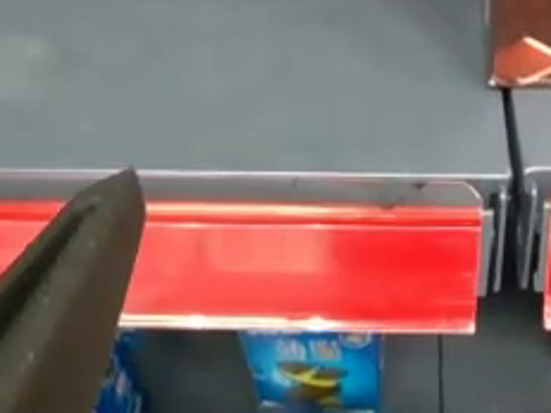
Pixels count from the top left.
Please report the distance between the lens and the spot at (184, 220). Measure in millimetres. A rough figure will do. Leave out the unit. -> 231
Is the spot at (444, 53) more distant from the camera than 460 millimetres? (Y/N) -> N
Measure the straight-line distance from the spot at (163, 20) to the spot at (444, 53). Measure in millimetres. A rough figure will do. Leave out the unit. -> 101
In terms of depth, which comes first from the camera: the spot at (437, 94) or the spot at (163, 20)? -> spot at (437, 94)
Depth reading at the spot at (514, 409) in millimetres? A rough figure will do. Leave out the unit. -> 586
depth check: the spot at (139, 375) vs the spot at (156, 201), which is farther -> spot at (139, 375)
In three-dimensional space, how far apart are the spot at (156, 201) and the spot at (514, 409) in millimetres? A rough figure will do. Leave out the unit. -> 442
